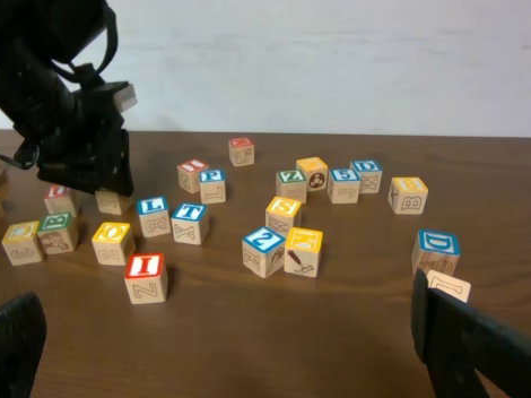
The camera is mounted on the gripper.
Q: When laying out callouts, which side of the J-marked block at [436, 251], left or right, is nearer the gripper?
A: left
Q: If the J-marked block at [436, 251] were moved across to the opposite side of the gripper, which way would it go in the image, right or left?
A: left
